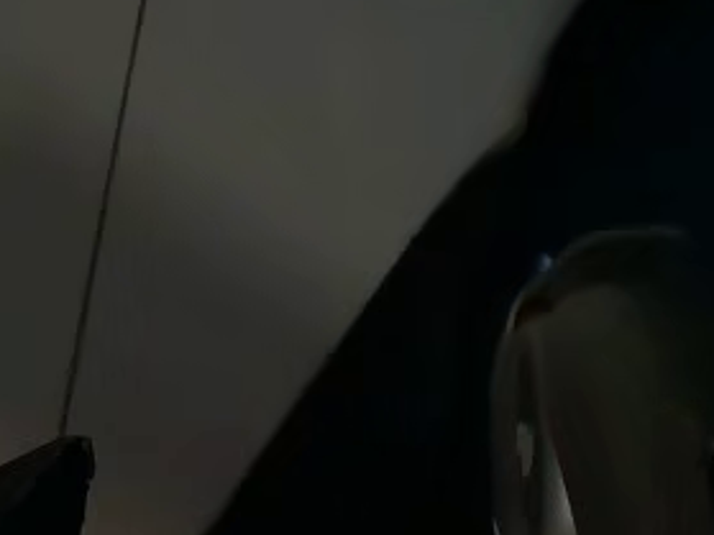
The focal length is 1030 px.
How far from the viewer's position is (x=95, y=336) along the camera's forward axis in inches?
25.93

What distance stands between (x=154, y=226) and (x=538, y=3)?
0.269m

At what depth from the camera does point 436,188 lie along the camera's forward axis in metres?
0.647

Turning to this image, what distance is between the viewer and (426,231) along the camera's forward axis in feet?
2.135

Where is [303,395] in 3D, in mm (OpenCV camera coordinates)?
(-35, 84, 666)

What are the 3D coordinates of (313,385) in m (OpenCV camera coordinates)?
(-0.029, 0.078, 0.665)

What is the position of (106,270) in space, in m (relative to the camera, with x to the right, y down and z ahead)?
(-0.160, 0.003, 0.653)

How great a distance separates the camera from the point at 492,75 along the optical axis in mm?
637

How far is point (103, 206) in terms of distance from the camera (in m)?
0.648

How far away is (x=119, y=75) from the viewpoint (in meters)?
0.638

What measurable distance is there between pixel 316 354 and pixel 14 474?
56.2cm

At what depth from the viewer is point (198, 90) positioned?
2.097ft

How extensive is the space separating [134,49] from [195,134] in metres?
0.062

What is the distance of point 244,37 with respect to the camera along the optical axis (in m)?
0.637

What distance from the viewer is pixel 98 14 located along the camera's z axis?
2.078ft

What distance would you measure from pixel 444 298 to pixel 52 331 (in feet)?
0.828
